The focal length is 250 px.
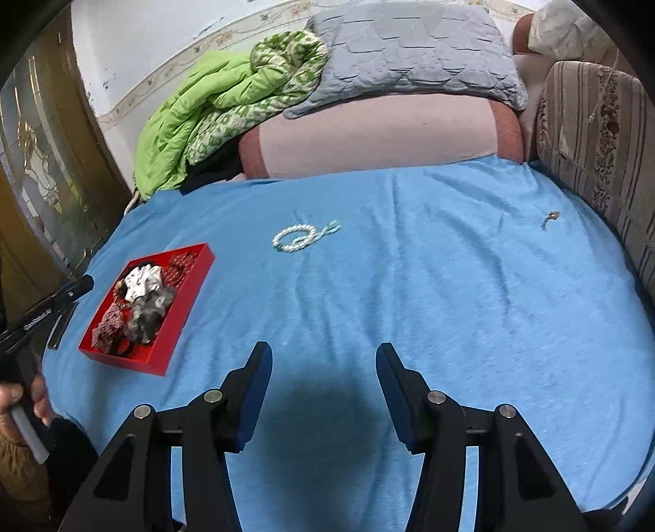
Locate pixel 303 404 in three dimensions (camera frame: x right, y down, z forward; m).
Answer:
(-0.019, 0.113, 0.214)

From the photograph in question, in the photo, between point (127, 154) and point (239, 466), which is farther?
point (127, 154)

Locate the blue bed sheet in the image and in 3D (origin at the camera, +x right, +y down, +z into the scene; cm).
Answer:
(450, 286), at (14.9, 0.6, 26.8)

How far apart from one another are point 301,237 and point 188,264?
0.626 ft

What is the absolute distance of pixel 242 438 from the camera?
6.6 cm

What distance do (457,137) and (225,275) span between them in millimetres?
597

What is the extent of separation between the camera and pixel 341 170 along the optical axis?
1.975 feet

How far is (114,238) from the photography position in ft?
2.125

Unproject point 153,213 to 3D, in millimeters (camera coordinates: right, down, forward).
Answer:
(-547, -221, 653)

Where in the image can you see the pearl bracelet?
(294, 238)

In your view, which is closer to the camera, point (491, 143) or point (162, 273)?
point (162, 273)

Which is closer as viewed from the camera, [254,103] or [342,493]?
[342,493]

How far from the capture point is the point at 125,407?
0.748 feet

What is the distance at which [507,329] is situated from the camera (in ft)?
0.681

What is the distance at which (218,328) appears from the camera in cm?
30.3

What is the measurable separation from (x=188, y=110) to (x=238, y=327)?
725 millimetres

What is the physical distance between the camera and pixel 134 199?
772 millimetres

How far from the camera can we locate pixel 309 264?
1.162 ft

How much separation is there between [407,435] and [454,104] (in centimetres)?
68.1
